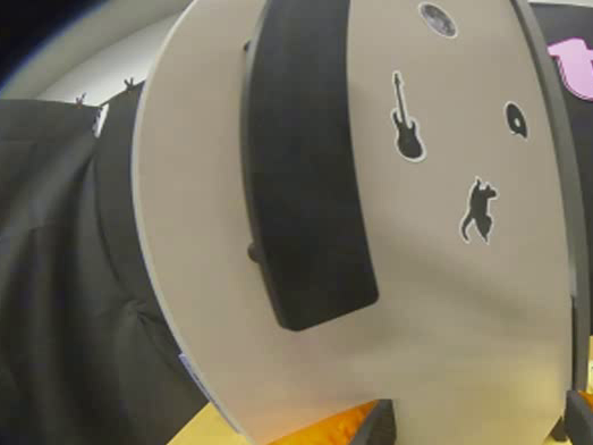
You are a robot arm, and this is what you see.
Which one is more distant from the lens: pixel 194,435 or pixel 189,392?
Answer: pixel 189,392
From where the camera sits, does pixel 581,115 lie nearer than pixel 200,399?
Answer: yes
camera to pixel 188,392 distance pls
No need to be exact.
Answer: around 1034 mm
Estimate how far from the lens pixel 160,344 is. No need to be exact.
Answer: around 1081 mm
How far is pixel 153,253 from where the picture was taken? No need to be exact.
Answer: around 121 mm
